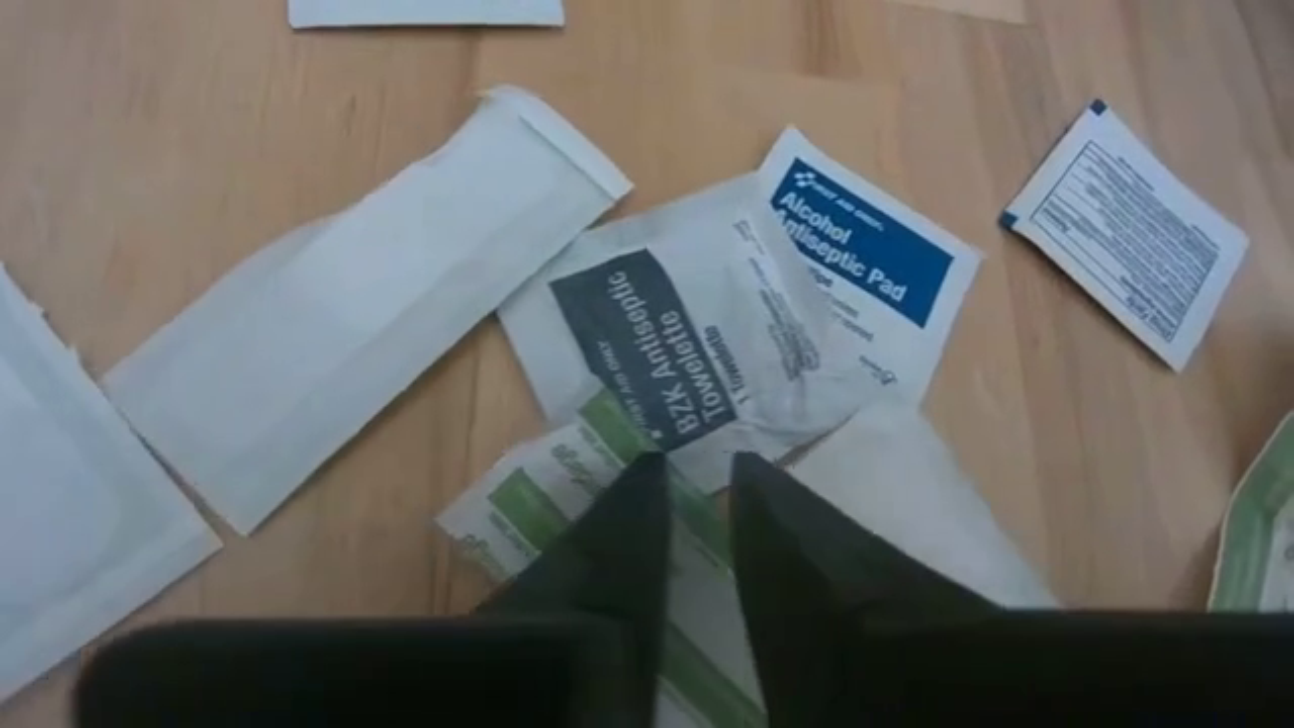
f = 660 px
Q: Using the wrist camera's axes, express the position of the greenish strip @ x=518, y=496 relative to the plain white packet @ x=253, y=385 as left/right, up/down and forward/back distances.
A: Right by 1.5 inches, then down by 0.7 inches, then forward by 0.2 inches
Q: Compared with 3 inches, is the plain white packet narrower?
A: Yes
